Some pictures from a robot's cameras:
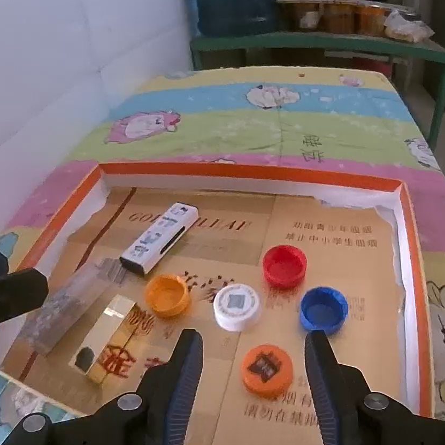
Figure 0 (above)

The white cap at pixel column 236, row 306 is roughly 29 mm across.
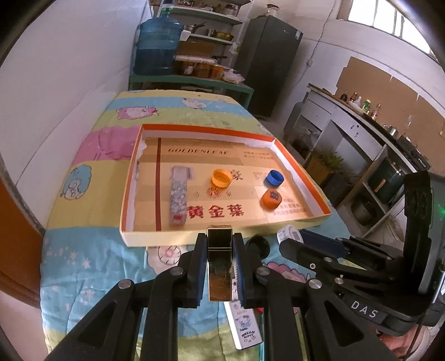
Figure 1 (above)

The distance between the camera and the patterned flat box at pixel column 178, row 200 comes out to 192 mm.
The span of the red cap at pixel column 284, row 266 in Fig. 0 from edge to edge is 31 mm.
